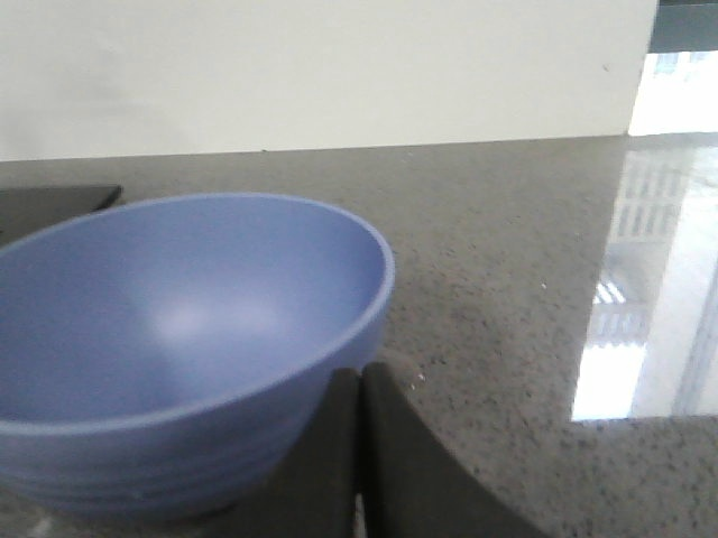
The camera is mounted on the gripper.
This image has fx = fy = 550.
If I'm looking through this camera, how far away is point <263, 37>? Use cm. Leave out the unit.

51.0

If I'm looking through this camera, how far away is point <332, 328>? Use cm. Leave out the unit.

22.7

If I'm looking through this camera, how far away is point <545, 407>? Use cm. Leave out the unit.

22.4

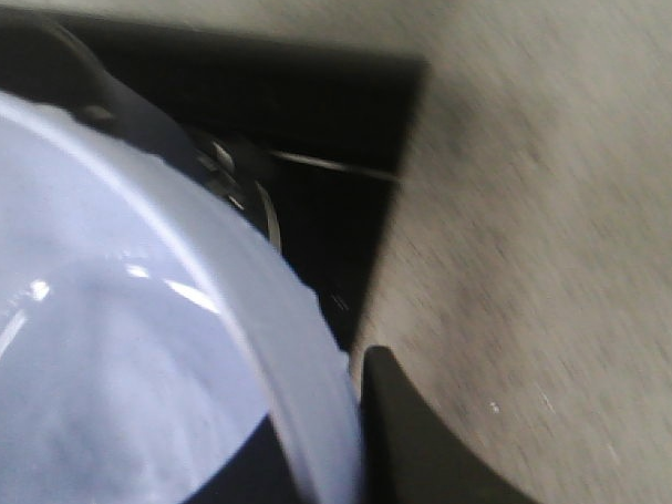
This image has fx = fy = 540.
If I'm looking through this camera, how far away is point <41, 325>? Use cm. Leave out the unit.

15.4

If I'm looking through this camera, how far away is point <385, 136>? Use cm. Leave out the unit.

34.5

If I'm looking through this camera, how far away is point <142, 427>? Use cm. Leave out the unit.

14.7

